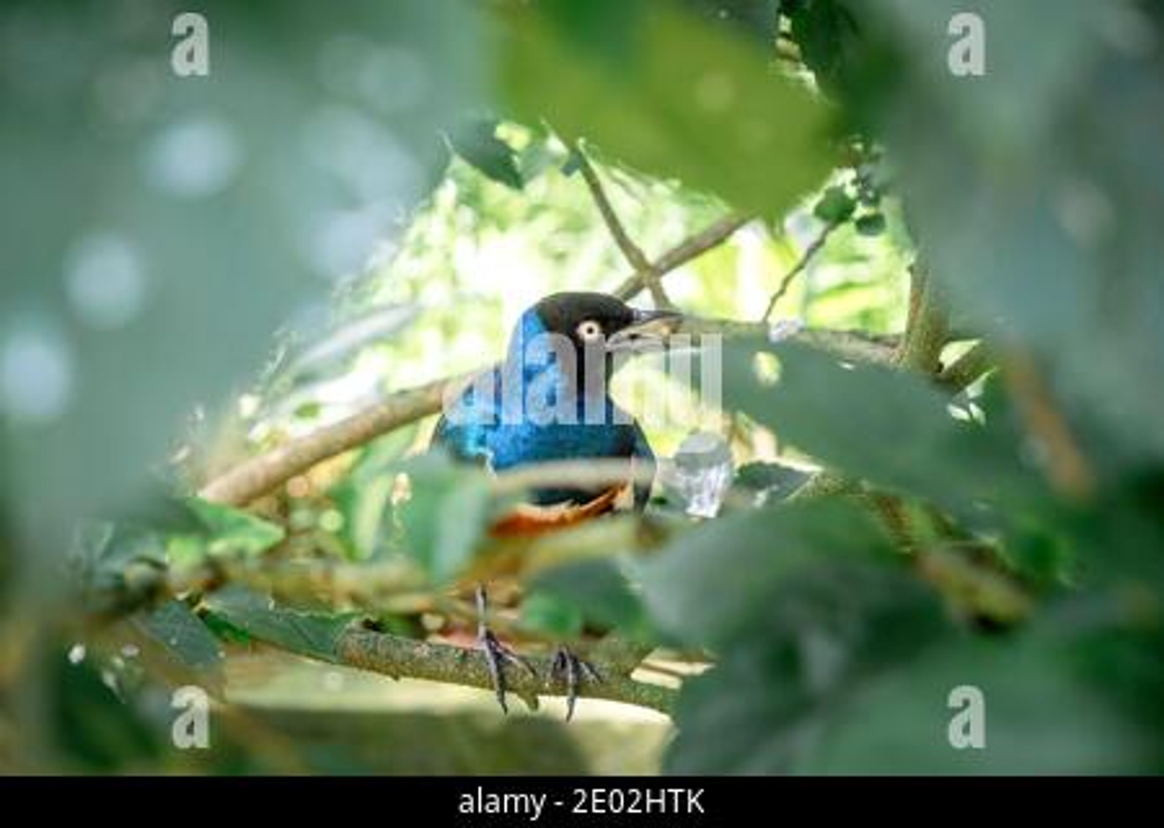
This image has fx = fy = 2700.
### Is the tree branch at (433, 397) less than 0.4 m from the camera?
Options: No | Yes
No

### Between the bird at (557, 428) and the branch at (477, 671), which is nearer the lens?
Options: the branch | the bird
the branch

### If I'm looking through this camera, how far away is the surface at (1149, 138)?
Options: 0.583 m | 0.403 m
0.403 m

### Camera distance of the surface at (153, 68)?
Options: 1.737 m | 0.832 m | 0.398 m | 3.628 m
0.398 m

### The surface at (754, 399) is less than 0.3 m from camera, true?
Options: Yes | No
No

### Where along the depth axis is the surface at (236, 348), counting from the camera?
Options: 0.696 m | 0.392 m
0.392 m

